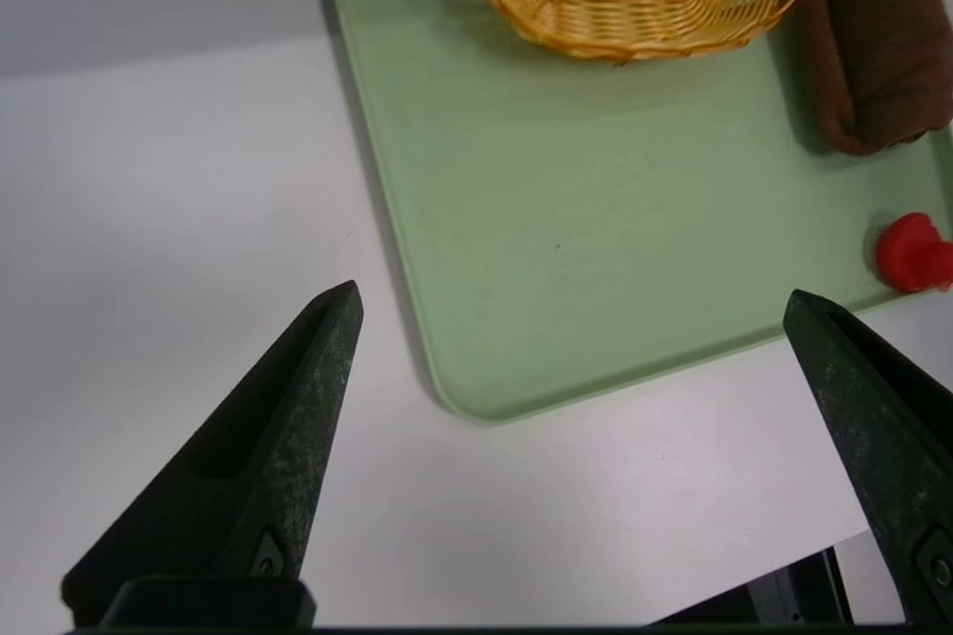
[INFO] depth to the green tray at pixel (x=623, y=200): 0.341 m
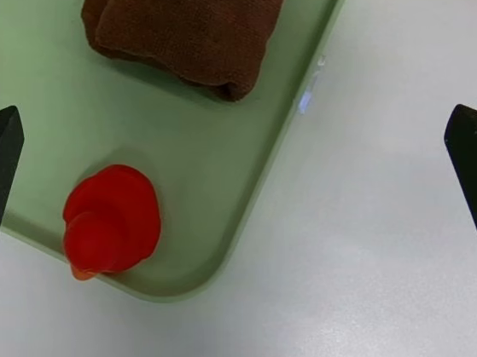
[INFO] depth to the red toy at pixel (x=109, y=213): 0.247 m
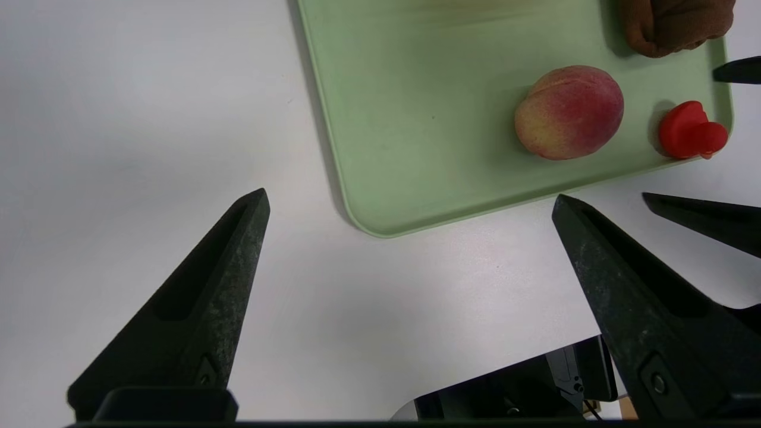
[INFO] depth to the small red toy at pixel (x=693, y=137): 0.334 m
